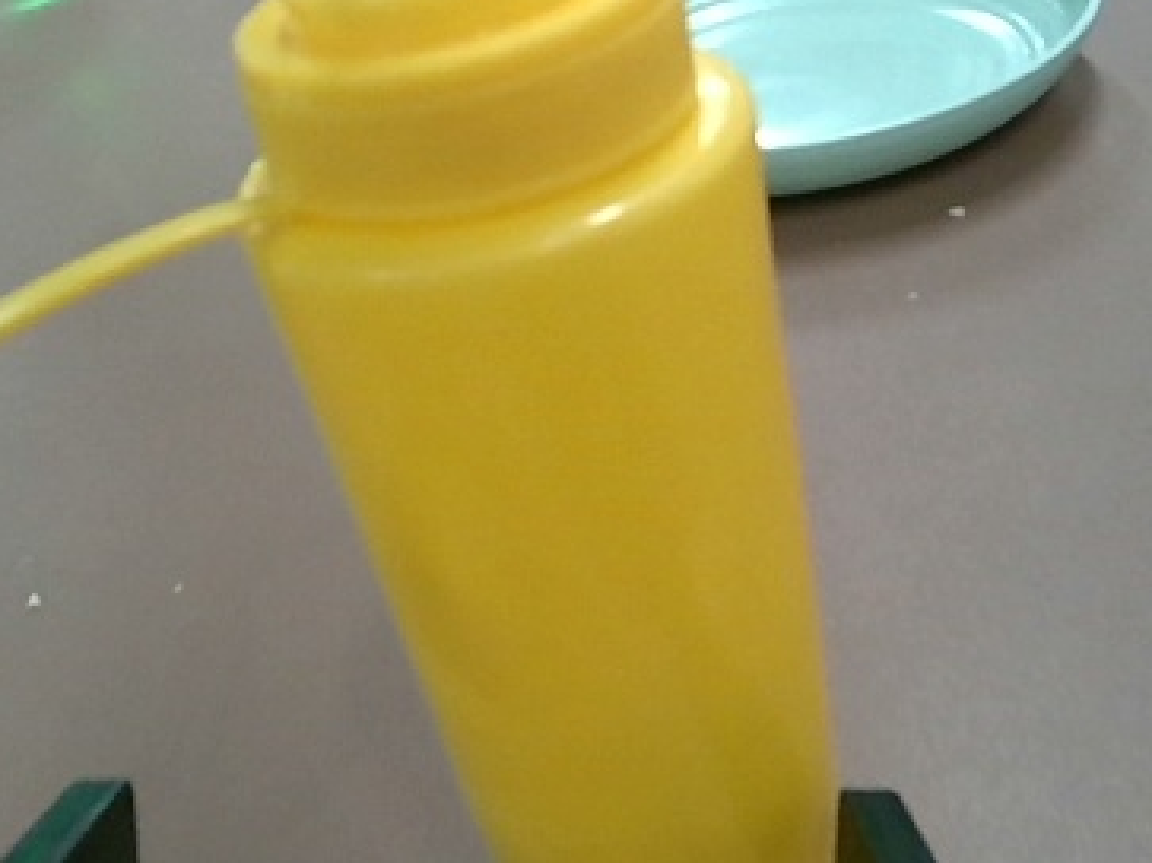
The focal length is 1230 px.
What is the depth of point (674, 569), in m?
0.113
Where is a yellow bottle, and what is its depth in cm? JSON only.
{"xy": [512, 230], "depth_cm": 9.2}
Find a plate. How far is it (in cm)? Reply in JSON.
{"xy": [883, 33], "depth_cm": 43.2}
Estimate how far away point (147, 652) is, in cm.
26.5
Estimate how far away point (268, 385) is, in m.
0.342
